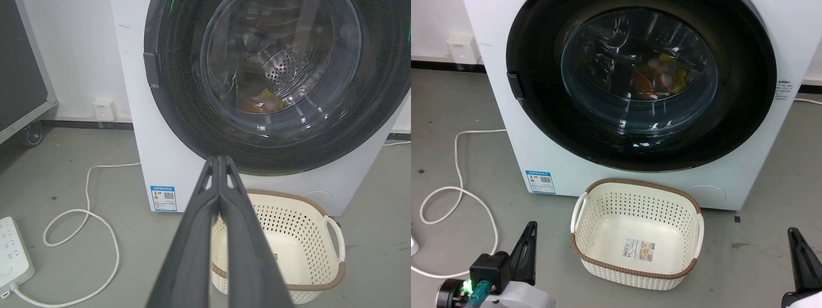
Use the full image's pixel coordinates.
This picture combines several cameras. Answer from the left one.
the surface at x=358, y=75 depth from viewpoint = 377 millimeters
the washing machine door at x=285, y=77 distance from viewpoint = 439 millimeters
true distance the washing machine door at x=285, y=77 to the white power strip at x=2, y=255 = 864 millimeters
nearer item, the surface at x=117, y=261 vs the surface at x=86, y=152 = The surface at x=117, y=261
spatial distance the surface at x=86, y=152 to the white washing machine at x=143, y=149 = 632 millimeters
the surface at x=409, y=151 to the surface at x=84, y=270 straight line = 1481 millimeters
